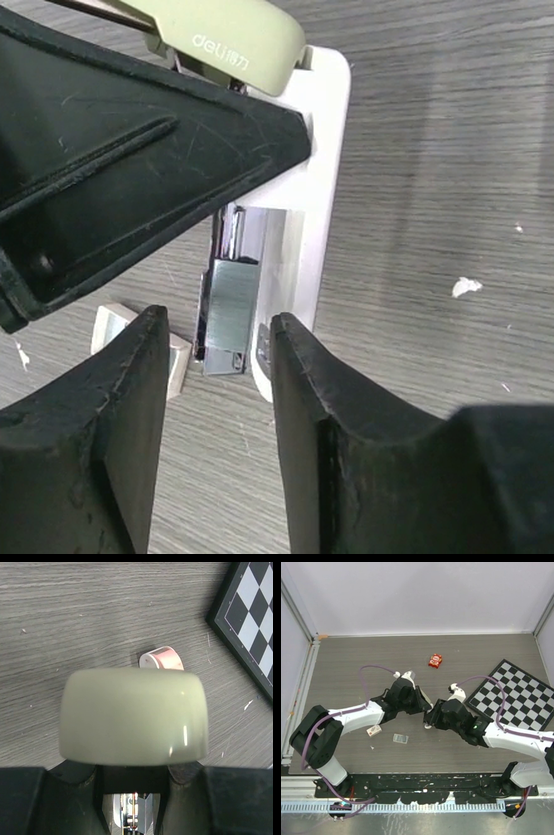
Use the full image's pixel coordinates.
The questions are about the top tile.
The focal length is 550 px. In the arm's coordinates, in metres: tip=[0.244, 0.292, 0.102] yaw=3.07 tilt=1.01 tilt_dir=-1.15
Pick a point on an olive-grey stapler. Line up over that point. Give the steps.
Olive-grey stapler: pixel (185, 3)
Where the gripper would land: (224, 323)
Error right in the picture ≈ 0.009 m (as if seen from straight overhead; perspective puts the point's pixel left of the landing spot)
Error up in the picture ≈ 0.077 m
Picture right, in the arm's axes = (cos(yaw), sin(yaw)) = (cos(3.07), sin(3.07)) = (-0.997, 0.072)
Picture up, in the arm's axes = (-sin(yaw), cos(yaw)) = (-0.072, -0.997)
Move = error right * picture right + error up * picture up = 0.009 * (-0.997, 0.072) + 0.077 * (-0.072, -0.997) = (-0.015, -0.076) m
New position = tip + move = (0.244, 0.292) + (-0.015, -0.076) = (0.229, 0.216) m
Length of the move = sqrt((-0.015)^2 + (-0.076)^2) = 0.077 m
Lined up to begin with (within 0.02 m)? 0.077 >= 0.02, so no
